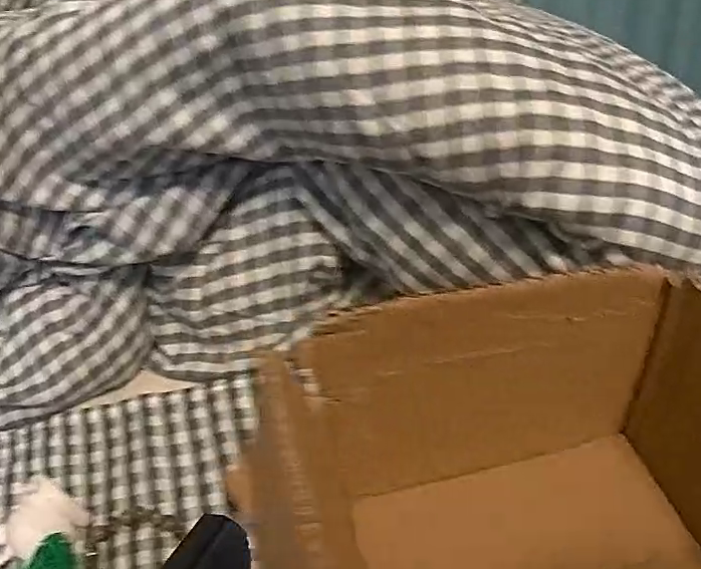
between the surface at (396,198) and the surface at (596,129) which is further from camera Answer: surface at (396,198)
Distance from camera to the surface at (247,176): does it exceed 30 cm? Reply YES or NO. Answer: YES
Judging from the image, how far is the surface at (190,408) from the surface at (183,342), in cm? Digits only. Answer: 6.5
